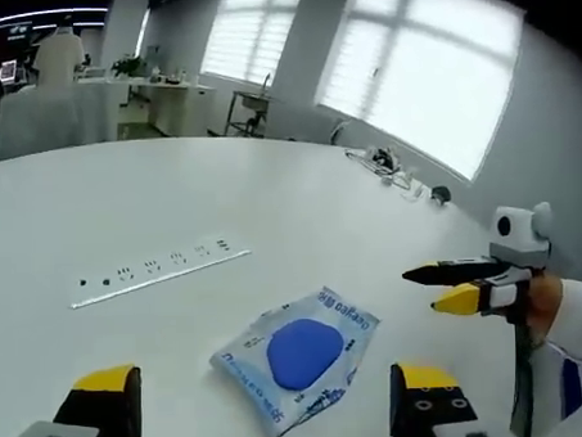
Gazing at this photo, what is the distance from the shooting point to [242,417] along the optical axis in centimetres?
20.8

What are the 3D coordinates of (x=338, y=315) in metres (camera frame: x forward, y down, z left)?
(0.356, 0.133, -0.068)

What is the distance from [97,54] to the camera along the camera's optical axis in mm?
3509

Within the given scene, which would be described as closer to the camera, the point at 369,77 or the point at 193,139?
the point at 193,139

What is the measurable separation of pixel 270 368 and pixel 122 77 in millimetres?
3506

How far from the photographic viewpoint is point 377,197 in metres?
0.964

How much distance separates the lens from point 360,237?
63.0cm

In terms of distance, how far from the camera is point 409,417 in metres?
0.066

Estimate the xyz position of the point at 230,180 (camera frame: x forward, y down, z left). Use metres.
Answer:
(0.667, -0.097, 0.150)

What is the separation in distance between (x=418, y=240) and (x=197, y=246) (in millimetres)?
632

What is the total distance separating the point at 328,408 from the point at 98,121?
3.565 ft

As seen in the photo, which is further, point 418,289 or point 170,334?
point 418,289

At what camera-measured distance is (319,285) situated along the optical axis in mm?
424

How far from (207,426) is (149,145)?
2.543 ft

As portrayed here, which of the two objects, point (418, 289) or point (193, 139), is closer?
point (418, 289)

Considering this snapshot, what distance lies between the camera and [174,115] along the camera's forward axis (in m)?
3.074

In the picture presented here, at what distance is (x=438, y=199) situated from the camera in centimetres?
140.7
